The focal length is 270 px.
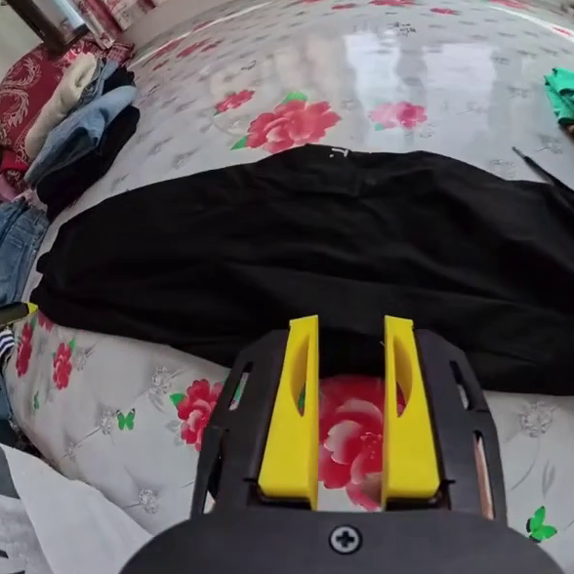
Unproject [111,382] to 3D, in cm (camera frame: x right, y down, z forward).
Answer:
(-24.0, 11.5, 31.9)

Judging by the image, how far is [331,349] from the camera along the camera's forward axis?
0.226 meters

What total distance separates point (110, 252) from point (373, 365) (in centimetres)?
41.7

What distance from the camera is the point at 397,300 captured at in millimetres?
223

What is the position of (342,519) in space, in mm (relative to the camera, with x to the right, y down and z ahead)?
(9, 45, 40)

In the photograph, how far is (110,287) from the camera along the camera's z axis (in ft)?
1.216

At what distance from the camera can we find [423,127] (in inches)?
12.11

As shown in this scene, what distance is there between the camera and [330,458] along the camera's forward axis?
0.660ft

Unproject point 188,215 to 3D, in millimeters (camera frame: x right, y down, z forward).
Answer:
(-132, -97, 360)

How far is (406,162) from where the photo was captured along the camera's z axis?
0.280 m

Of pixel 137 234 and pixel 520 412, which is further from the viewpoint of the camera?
pixel 137 234

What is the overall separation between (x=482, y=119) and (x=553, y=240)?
0.218 m

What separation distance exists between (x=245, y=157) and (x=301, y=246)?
199mm

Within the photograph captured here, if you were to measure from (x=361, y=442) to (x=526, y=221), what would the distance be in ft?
0.869

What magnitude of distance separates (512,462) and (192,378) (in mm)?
319

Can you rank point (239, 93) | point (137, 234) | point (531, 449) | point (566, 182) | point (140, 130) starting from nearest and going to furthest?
point (531, 449)
point (566, 182)
point (137, 234)
point (239, 93)
point (140, 130)

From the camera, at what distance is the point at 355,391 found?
0.216 m

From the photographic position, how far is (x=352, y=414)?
210 millimetres

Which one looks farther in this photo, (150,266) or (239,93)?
(239,93)

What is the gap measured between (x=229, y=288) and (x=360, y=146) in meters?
0.235

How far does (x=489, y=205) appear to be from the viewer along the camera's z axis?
0.220m

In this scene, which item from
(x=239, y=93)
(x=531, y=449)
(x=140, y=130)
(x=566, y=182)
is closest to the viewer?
(x=531, y=449)
